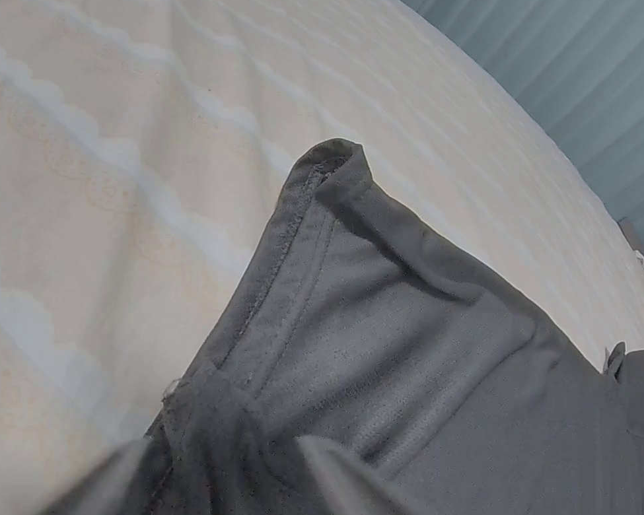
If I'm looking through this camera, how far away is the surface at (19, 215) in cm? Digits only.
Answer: 9.3
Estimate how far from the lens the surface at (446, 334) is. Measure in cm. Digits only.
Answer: 18.2
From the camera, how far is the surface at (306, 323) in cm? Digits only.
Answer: 13.5
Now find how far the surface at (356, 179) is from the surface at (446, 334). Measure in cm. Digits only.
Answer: 9.3
